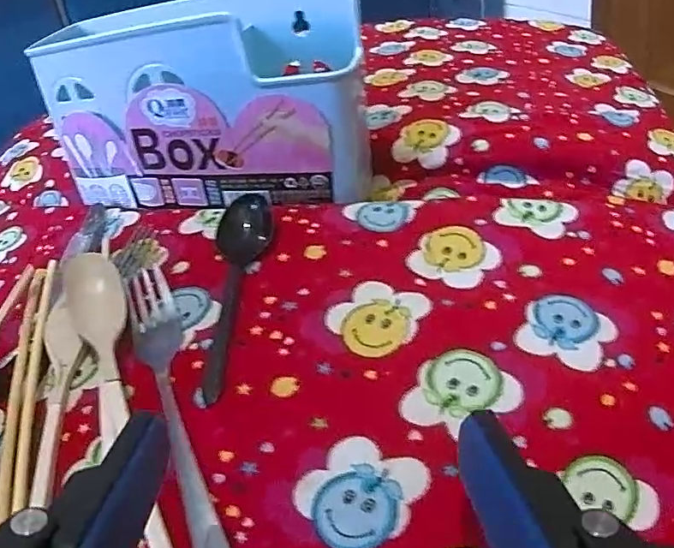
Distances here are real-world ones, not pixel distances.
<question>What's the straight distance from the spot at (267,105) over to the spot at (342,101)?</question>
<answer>The spot at (267,105) and the spot at (342,101) sit about 0.036 m from each other.</answer>
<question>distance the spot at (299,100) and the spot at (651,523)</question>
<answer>The distance from the spot at (299,100) to the spot at (651,523) is 0.226 m.</answer>
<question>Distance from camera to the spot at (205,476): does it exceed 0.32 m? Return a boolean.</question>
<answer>false</answer>
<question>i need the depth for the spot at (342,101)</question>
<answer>From the lens, the spot at (342,101) is about 0.245 m away.</answer>
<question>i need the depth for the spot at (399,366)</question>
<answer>Relative to the camera, the spot at (399,366) sits at a depth of 0.184 m.</answer>
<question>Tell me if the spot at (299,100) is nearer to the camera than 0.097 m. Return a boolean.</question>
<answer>false</answer>
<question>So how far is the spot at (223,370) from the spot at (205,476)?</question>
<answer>The real-world distance between the spot at (223,370) and the spot at (205,476) is approximately 0.044 m.</answer>
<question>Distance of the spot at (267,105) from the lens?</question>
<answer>The distance between the lens and the spot at (267,105) is 0.244 m.</answer>
